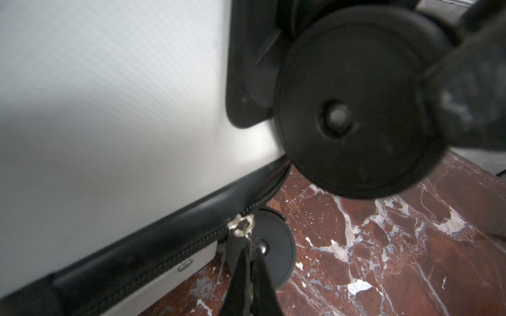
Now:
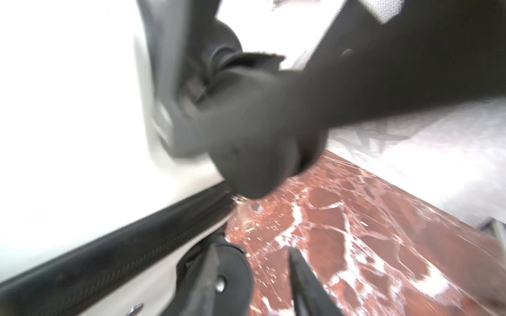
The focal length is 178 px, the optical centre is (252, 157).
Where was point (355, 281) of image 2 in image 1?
[383, 222]
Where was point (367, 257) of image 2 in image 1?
[394, 202]
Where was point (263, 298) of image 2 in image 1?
[305, 237]
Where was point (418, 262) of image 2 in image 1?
[440, 206]
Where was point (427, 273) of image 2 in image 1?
[447, 215]
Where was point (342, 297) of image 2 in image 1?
[372, 235]
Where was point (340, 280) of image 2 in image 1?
[370, 221]
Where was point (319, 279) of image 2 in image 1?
[352, 221]
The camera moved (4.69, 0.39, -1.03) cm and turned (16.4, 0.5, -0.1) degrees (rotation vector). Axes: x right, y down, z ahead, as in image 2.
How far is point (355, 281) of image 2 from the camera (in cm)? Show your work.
Same point in image 1: (383, 222)
Lens distortion: small, but non-square pixels can throw off triangulation
Estimated depth ≈ 21.1 cm
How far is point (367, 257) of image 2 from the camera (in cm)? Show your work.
Same point in image 1: (394, 202)
Lens distortion: small, but non-square pixels can throw off triangulation
Estimated depth ≈ 24.3 cm
